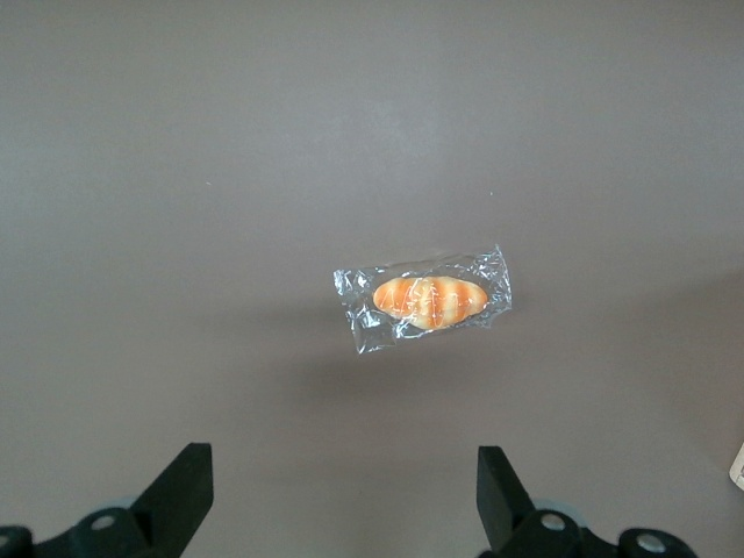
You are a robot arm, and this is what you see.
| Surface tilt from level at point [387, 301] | 13° |
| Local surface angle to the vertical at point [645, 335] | 90° |
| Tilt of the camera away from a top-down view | 10° |
